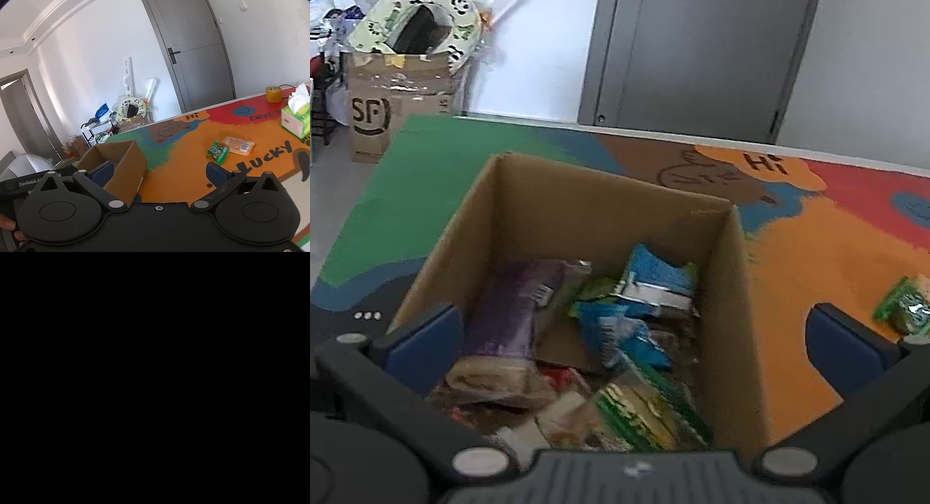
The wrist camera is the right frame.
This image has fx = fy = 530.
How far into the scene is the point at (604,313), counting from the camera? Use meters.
Somewhere near 0.3 metres.
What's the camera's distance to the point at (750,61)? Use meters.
2.0 metres or so.
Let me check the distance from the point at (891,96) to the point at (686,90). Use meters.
I'd say 0.9 metres.
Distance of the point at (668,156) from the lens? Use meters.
It's about 0.6 metres away.
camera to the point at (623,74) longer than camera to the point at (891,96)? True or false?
true
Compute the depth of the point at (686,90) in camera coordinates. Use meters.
The camera is 2.0 metres from the point at (686,90).
